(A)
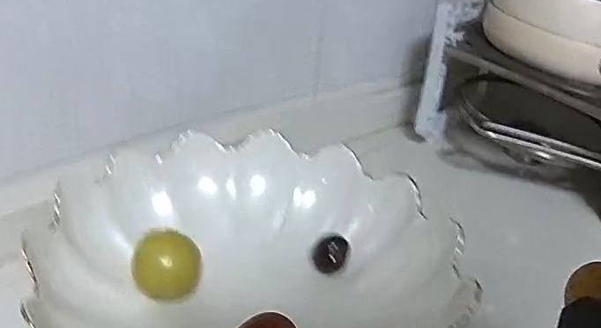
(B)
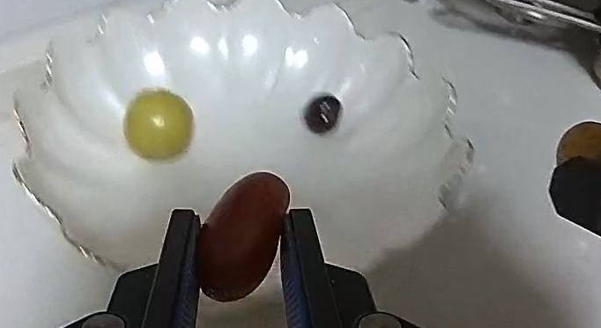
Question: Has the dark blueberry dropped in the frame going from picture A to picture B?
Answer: no

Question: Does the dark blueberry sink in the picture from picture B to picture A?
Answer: yes

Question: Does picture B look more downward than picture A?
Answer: yes

